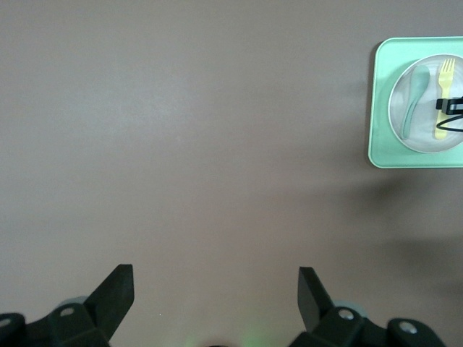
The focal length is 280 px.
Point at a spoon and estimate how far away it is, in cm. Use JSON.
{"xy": [420, 75], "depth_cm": 56.2}
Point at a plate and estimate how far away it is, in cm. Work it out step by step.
Position in the image: (422, 141)
Endpoints: (425, 57), (425, 152)
Size in pixels = 152 − 57 = 95 px
Physical size ≈ 19.3 cm
Distance from the camera = focal length × physical size ÷ size in pixels = 280 × 19.3 ÷ 95 = 56.9 cm
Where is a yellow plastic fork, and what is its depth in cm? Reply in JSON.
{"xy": [445, 75], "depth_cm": 56.5}
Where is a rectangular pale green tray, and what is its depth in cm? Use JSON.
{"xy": [398, 52], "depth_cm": 57.1}
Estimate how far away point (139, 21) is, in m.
0.57
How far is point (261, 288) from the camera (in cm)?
66.9
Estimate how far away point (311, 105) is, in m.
0.60
